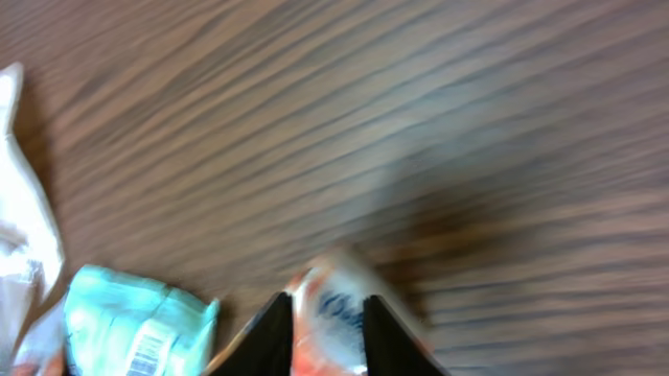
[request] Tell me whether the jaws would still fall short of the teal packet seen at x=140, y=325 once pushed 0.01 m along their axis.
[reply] yes
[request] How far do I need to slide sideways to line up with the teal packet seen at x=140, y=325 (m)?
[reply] Maybe 0.078 m to the left.
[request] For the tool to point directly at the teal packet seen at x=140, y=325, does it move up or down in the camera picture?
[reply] Down, in its own frame.
